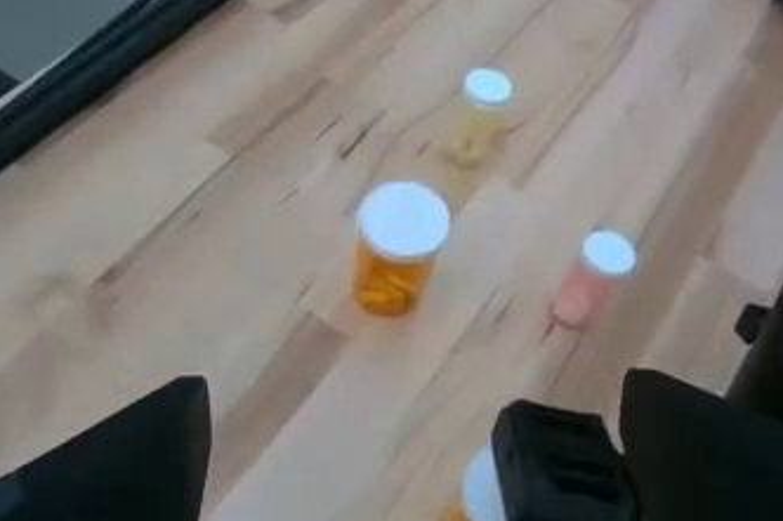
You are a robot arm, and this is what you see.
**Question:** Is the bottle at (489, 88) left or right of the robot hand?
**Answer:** Right

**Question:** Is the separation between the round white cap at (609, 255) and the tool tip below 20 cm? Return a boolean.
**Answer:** False

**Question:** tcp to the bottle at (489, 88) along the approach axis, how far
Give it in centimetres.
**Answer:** ~35.1 cm

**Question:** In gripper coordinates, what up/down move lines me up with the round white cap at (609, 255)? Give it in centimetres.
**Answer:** Down: 6.7 cm

